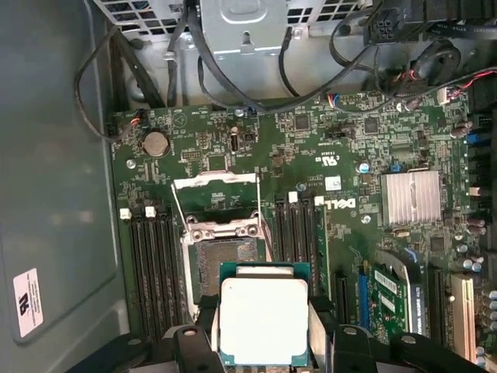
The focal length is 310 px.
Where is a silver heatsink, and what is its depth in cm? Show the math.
Pixel: (411, 193)
Edge pixels: (383, 199), (439, 196)
Size in pixels = sqrt((439 - 383)^2 + (199 - 196)^2) = 56 px
Physical size: about 4.7 cm
Depth = focal length * physical size / size in pixels = 310 * 4.7 / 56 = 26.0 cm
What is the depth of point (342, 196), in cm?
26.6
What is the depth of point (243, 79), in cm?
27.3
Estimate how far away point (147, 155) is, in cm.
26.3
